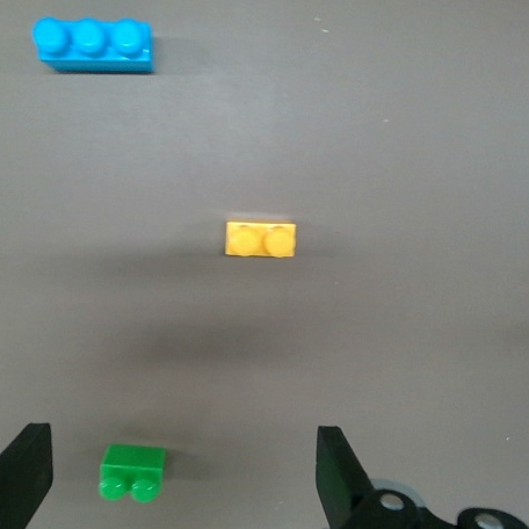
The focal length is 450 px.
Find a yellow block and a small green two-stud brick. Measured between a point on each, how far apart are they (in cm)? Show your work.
Yellow block: at (259, 238), depth ≈ 41.3 cm
Small green two-stud brick: at (132, 469), depth ≈ 46.0 cm
Difference across the image ≈ 26.6 cm
Depth difference = 46.0 - 41.3 = 4.7 cm
Total distance = √(difference across the image² + depth difference²) = √(26.6² + 4.7²) = 27.0 cm
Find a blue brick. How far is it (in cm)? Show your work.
Location: (84, 45)
Edges: (36, 44), (151, 45)
Apparent size = √((151 - 36)² + (45 - 44)²) = 115 px
Real size ≈ 9.4 cm
Distance = focal length · real size / apparent size = 450 · 9.4 / 115 = 36.8 cm
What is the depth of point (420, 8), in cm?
41.3
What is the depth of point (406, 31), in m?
0.416
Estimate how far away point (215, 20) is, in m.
0.410
